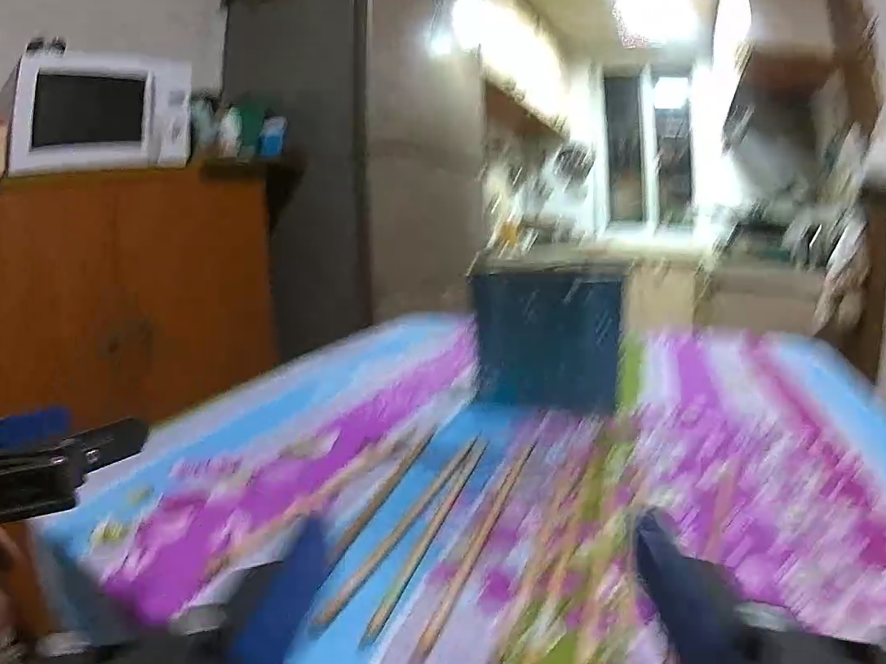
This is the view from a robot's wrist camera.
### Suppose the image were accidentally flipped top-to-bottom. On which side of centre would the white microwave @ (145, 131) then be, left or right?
left

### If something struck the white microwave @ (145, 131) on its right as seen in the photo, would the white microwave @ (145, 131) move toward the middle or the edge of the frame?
the edge

